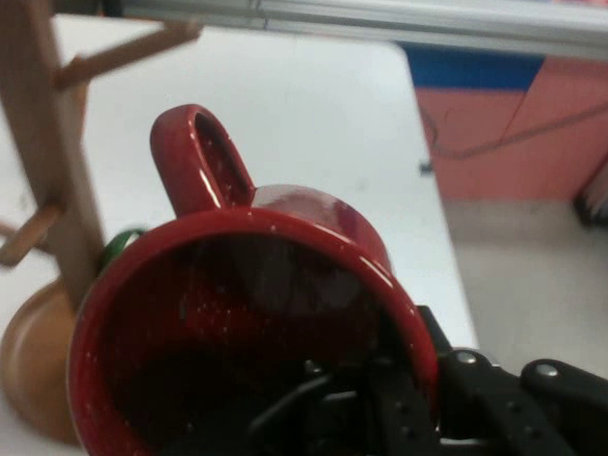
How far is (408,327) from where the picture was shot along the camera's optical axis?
140 millimetres

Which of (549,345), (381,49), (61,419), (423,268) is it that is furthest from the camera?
(549,345)

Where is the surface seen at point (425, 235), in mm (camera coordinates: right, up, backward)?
(112, -7, -580)

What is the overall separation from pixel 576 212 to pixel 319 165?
1023mm

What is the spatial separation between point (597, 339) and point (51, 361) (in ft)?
3.606

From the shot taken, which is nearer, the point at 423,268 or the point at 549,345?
the point at 423,268

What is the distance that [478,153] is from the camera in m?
1.278

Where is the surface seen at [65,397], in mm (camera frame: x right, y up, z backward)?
(-164, -117, -437)

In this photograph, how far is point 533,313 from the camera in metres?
1.263

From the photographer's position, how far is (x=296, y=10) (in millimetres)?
882

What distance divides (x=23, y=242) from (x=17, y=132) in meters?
0.048

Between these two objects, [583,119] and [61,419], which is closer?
[61,419]

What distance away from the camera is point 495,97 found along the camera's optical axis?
1.161 meters

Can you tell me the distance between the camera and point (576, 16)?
0.968m

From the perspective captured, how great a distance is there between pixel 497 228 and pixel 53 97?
124.9cm

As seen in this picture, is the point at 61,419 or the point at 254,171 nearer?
the point at 61,419

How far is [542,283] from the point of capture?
1.312 m

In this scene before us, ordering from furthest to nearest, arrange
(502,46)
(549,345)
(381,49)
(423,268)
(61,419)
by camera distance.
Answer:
1. (549,345)
2. (502,46)
3. (381,49)
4. (423,268)
5. (61,419)

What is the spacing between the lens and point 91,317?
14.9 centimetres

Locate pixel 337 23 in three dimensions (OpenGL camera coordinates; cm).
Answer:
(4.7, 29.3, -90.1)

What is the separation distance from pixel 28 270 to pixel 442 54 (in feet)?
2.571

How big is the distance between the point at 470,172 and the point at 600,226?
1.118ft

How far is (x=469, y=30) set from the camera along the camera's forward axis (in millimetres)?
936
